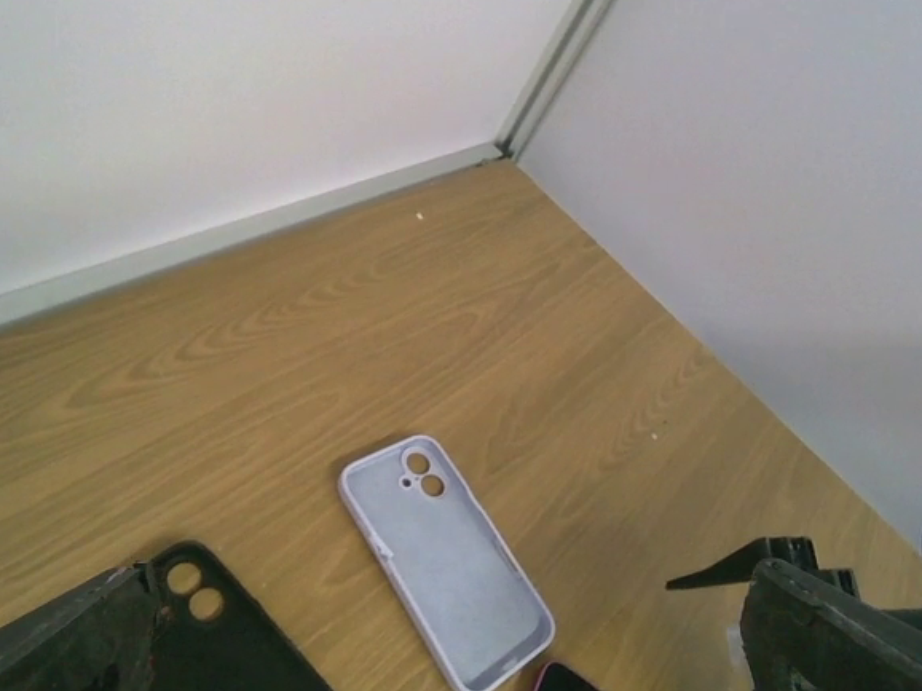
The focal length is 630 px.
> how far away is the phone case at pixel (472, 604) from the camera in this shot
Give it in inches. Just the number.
14.6
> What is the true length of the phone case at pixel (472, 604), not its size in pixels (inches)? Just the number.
6.0
